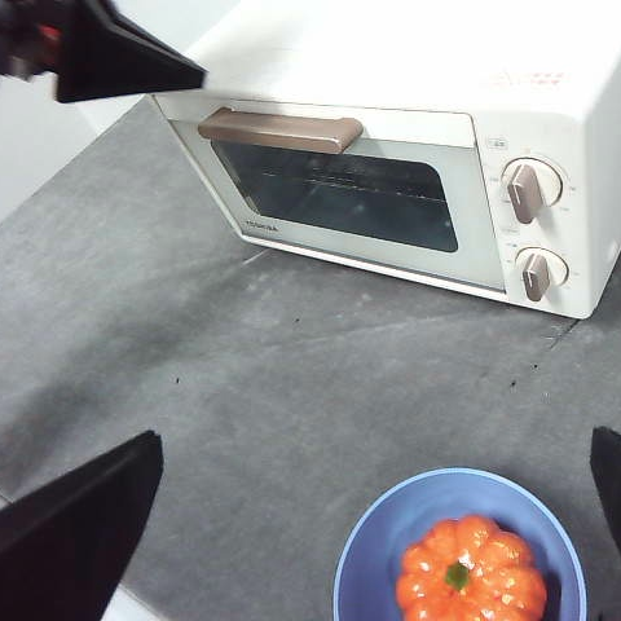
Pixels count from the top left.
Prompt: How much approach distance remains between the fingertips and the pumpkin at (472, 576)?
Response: Approximately 136 millimetres.

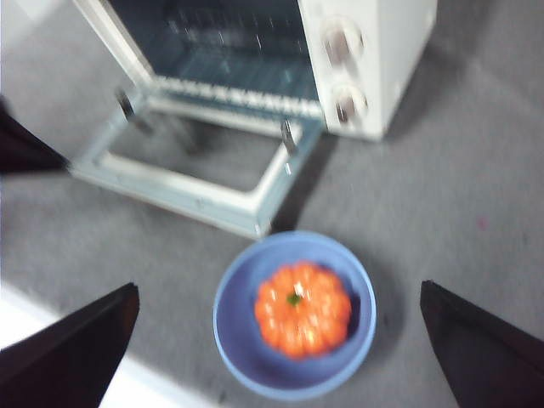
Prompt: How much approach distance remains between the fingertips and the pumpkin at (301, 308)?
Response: Approximately 155 millimetres.

